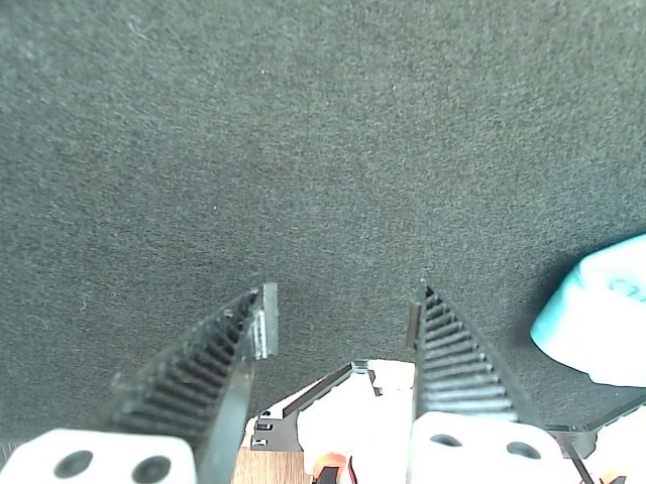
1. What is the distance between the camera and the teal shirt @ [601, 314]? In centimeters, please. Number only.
20.9
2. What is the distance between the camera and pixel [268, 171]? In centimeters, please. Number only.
17.7
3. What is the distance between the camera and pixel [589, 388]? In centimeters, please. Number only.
28.2
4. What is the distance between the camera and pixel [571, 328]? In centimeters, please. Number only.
21.8
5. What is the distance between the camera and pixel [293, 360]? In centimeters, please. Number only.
24.0
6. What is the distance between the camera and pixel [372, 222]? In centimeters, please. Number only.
19.5
